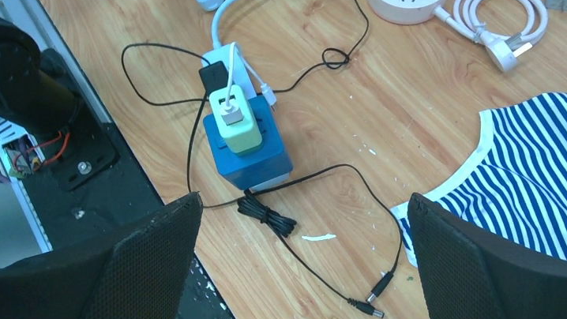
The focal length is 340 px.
Which way should the black plug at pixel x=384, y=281 slide to get closer to the centre of the photo, left or right? Format: JSON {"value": "left"}
Swinging the camera to the left, is the black plug lost from view later or earlier than the middle of the current shot? Format: JSON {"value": "earlier"}
